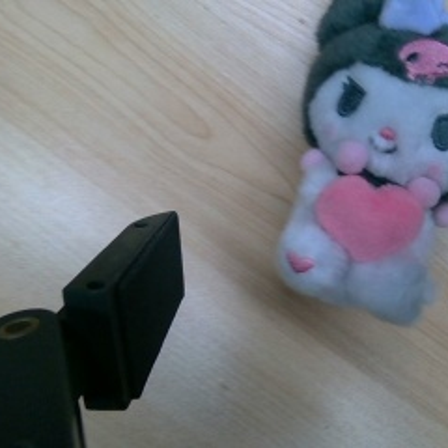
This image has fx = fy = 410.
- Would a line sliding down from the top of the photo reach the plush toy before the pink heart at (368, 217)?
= yes
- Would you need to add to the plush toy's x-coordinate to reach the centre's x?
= no
